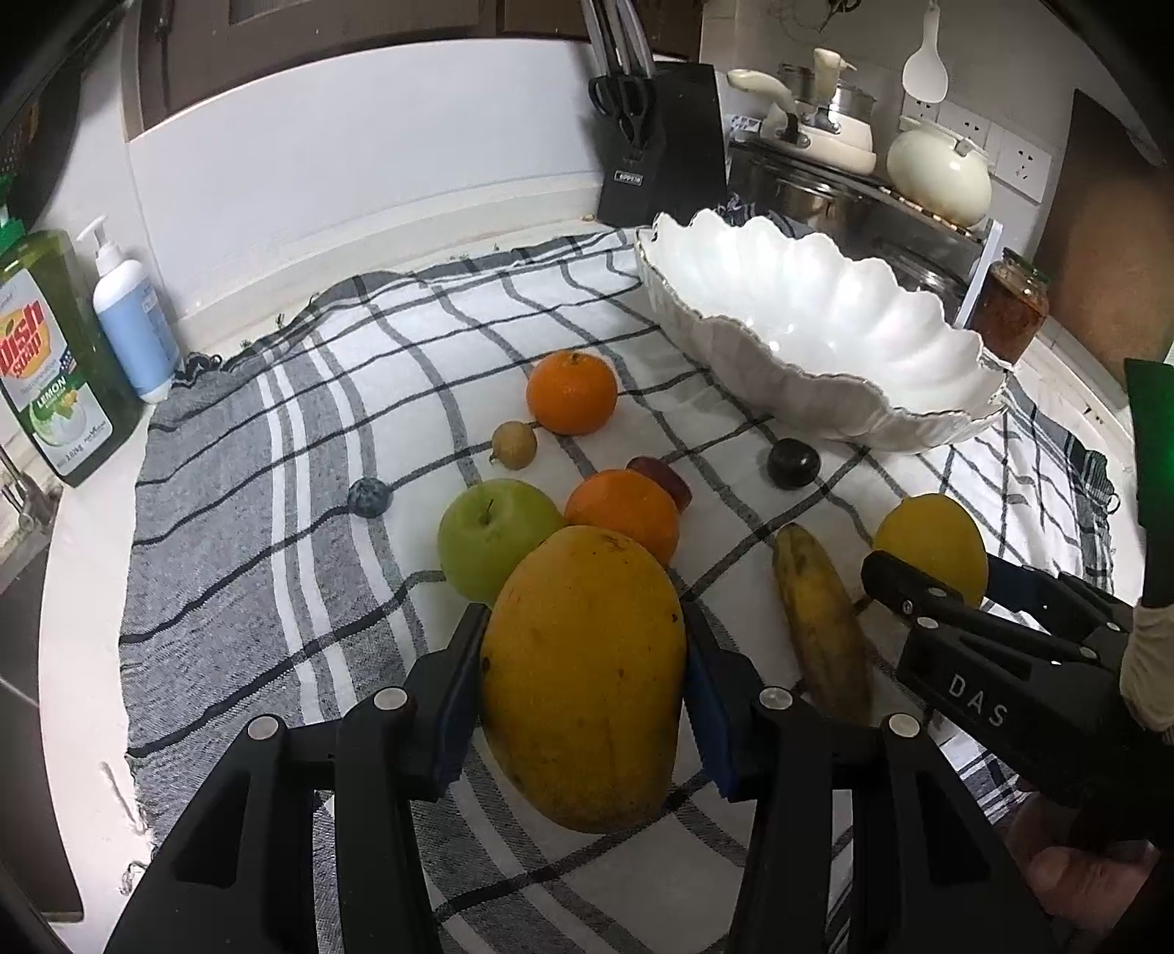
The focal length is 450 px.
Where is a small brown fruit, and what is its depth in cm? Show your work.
Position in the image: (513, 445)
Edges: (491, 444), (537, 446)
Apparent span = √((537 − 491)² + (446 − 444)²) = 46 px
Physical span ≈ 2.3 cm
Distance from the camera = focal length × physical span / apparent span = 450 × 2.3 / 46 = 22.5 cm
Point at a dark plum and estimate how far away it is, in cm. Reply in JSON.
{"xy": [794, 463], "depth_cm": 21.0}
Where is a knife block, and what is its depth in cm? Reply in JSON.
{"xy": [660, 147], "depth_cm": 37.9}
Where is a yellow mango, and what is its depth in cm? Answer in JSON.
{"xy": [584, 675], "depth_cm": 8.6}
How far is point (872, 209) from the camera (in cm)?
47.9
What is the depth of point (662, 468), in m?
0.21
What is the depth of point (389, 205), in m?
0.37
